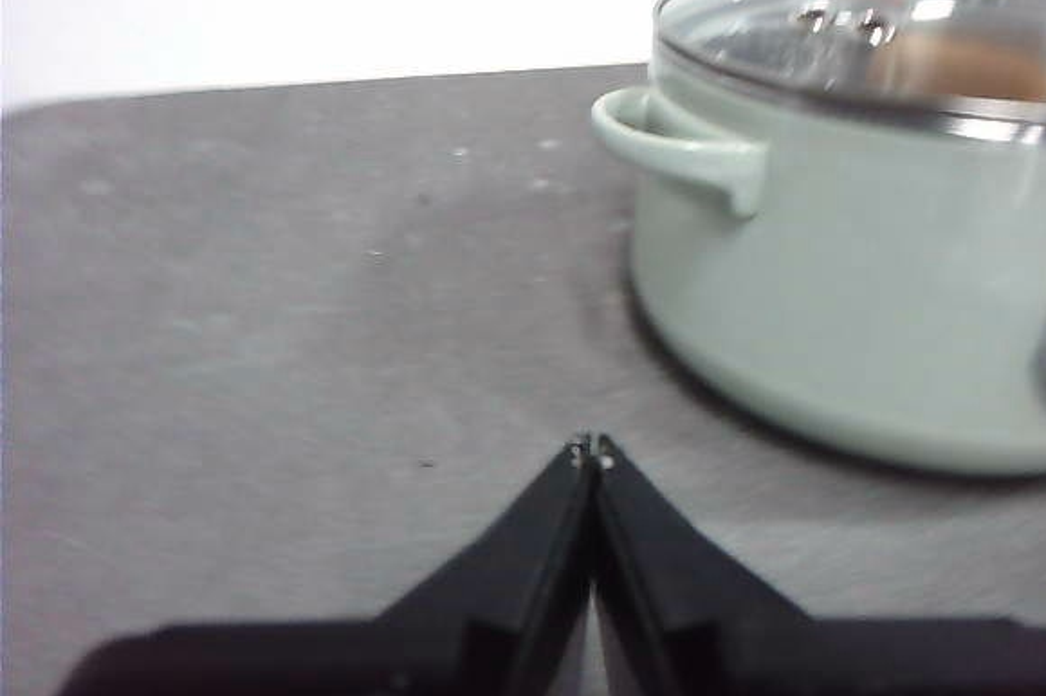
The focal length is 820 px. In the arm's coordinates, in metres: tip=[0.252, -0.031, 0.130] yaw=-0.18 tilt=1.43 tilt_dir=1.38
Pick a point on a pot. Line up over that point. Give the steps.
Pot: at (891, 146)
Spot straight below the gripper: below the picture
Offset right in the picture ≈ 0.085 m
Offset up in the picture ≈ 0.120 m
Picture right, in the arm's axes = (cos(yaw), sin(yaw)) = (cos(-0.18), sin(-0.18)) = (0.984, -0.179)
Picture up, in the arm's axes = (-sin(yaw), cos(yaw)) = (0.179, 0.984)
Move = offset right × picture right + offset up × picture up = 0.085 × (0.984, -0.179) + 0.120 × (0.179, 0.984) = (0.105, 0.103) m
Target = tip + move = (0.252, -0.031) + (0.105, 0.103) = (0.357, 0.072) m
Distance to move = √(0.105² + 0.103²) = 0.147 m
Already lined up (within 0.02 m)? 0.147 ≥ 0.02, so no
